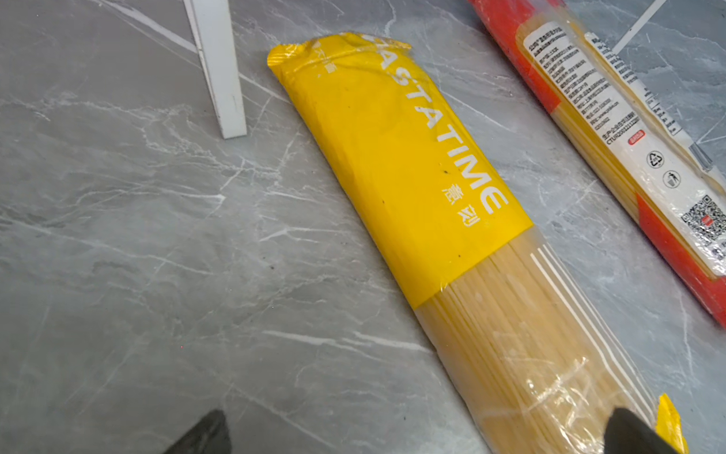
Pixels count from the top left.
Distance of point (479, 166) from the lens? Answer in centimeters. About 20.0 centimeters
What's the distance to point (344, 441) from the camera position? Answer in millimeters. About 175 millimeters
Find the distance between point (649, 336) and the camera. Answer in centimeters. About 21.4 centimeters
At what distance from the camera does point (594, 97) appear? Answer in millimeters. About 238 millimeters
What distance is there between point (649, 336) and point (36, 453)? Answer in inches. About 11.6 inches
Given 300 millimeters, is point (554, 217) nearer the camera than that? Yes
